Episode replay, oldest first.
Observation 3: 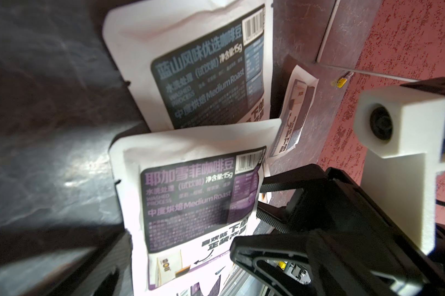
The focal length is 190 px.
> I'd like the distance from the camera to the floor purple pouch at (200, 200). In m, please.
About 0.107 m.
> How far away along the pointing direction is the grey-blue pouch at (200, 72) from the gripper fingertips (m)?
Something like 0.028 m.
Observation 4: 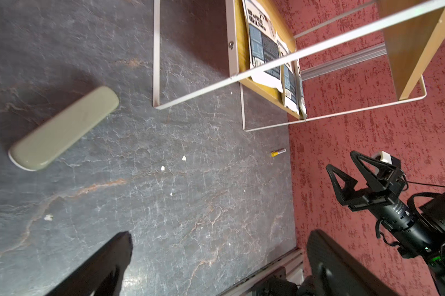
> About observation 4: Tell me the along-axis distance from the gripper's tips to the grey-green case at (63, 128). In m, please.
Estimated 0.098 m.
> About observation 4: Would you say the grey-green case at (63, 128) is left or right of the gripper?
Left for the grey-green case at (63, 128).
